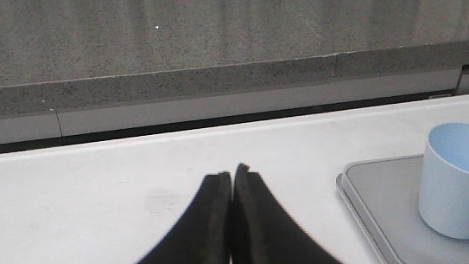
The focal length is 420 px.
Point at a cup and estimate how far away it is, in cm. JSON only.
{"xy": [464, 177], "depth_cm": 33.4}
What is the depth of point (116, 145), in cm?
55.7
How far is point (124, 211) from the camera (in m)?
0.46
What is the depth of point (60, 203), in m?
0.47
